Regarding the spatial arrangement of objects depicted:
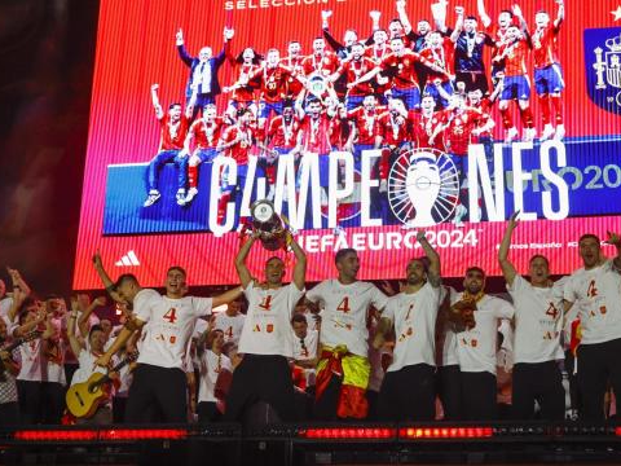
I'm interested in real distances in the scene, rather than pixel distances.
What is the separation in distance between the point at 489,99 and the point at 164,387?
248 inches

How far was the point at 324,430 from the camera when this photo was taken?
257 inches

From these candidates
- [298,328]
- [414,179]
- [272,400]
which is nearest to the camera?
[272,400]

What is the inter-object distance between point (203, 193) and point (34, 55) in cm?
417

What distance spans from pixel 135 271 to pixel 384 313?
219 inches

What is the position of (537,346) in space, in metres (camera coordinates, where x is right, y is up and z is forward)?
(1.87, -0.93, 7.56)

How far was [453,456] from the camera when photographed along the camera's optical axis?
21.0 ft

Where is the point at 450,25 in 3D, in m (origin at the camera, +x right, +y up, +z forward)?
(1.86, 2.75, 12.17)

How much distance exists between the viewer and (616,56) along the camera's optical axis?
11544 millimetres

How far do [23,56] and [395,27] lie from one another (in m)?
6.07

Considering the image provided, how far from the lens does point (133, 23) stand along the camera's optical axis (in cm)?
1355

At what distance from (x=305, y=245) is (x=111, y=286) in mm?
3916

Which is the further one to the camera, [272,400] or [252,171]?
[252,171]

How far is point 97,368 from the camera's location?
969cm

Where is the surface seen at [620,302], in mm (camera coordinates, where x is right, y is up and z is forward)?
(2528, -565, 7455)

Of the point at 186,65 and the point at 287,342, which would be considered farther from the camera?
the point at 186,65

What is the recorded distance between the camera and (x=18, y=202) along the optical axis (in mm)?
14304

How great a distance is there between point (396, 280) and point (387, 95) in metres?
2.44

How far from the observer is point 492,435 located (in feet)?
20.9

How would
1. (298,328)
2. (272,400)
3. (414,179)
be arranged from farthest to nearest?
(414,179) > (298,328) > (272,400)

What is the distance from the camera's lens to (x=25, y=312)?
33.0 feet

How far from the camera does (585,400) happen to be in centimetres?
734

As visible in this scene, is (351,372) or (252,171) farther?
(252,171)
